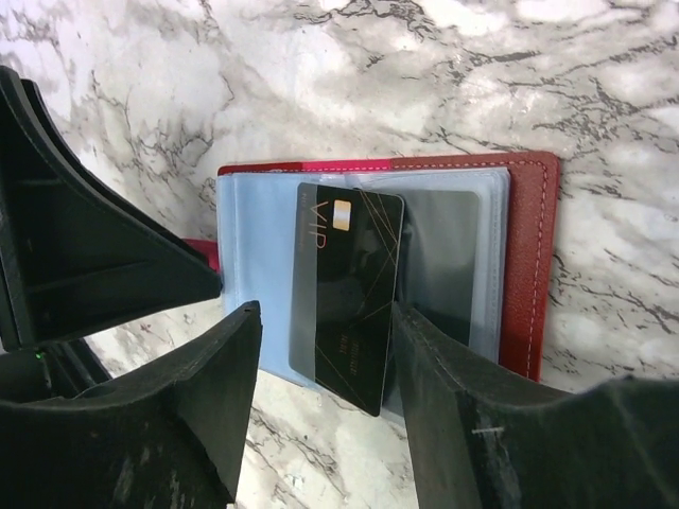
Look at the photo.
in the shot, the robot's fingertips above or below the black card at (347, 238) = below
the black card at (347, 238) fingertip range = 1.2 in
